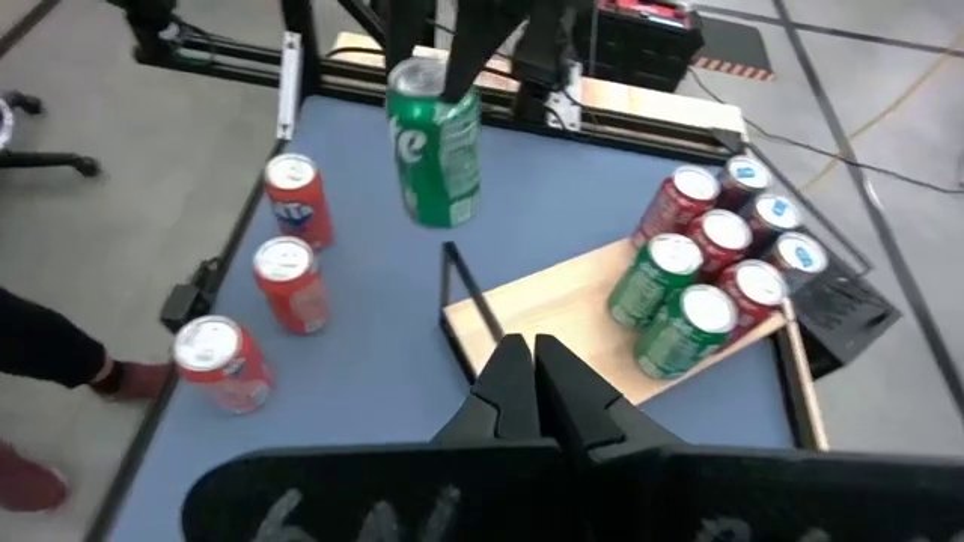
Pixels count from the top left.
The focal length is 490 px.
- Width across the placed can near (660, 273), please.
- 2 inches
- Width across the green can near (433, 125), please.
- 2 inches
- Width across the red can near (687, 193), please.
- 2 inches
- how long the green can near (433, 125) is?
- 5 inches
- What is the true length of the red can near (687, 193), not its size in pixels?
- 5 inches
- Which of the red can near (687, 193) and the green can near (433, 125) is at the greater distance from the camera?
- the red can
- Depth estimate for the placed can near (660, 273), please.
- 19 inches
